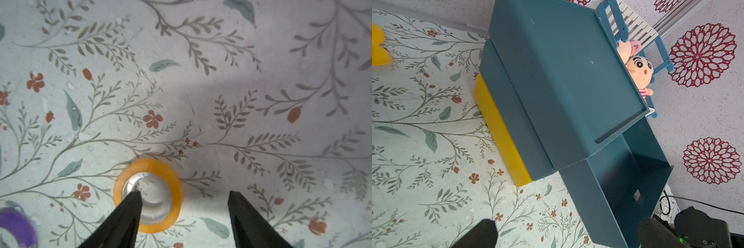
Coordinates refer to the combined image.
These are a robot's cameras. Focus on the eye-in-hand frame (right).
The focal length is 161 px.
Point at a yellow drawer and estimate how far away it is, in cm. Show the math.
Location: (500, 133)
Opposite edges: (475, 83), (524, 184)
Size in the image = √((524 - 475)² + (184 - 83)²) = 112 px
True size ≈ 19.3 cm
Distance from the camera = focal length · true size / size in the image = 161 · 19.3 / 112 = 27.7 cm
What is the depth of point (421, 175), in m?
0.248
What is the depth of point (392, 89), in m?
0.261
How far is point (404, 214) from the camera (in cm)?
22.4
